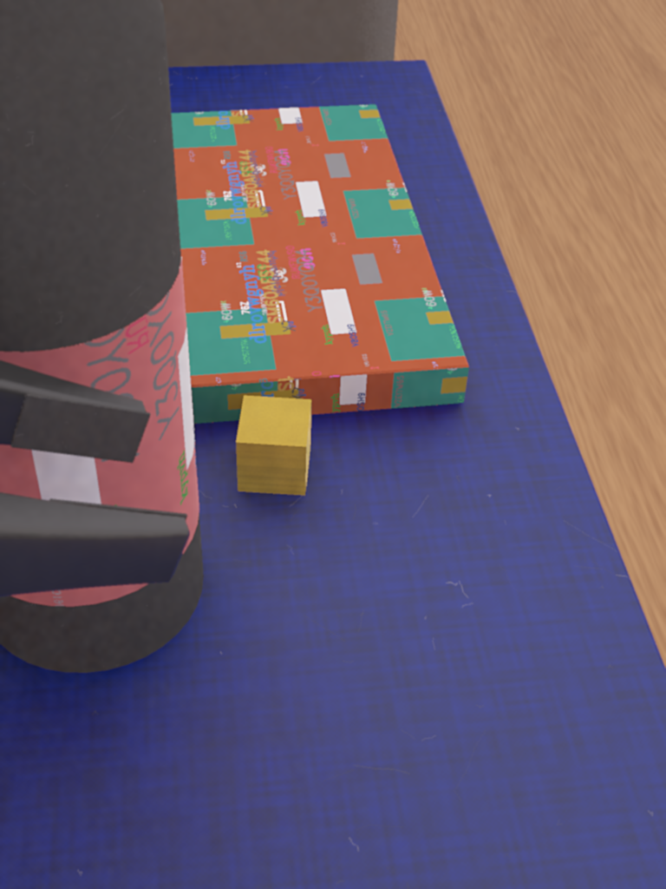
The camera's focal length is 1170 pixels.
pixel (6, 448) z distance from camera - 35.9 centimetres.
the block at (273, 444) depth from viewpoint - 48.9 centimetres.
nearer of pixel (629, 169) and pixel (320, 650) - Pixel (320, 650).
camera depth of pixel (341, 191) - 64.1 centimetres.
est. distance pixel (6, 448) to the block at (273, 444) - 15.0 centimetres.
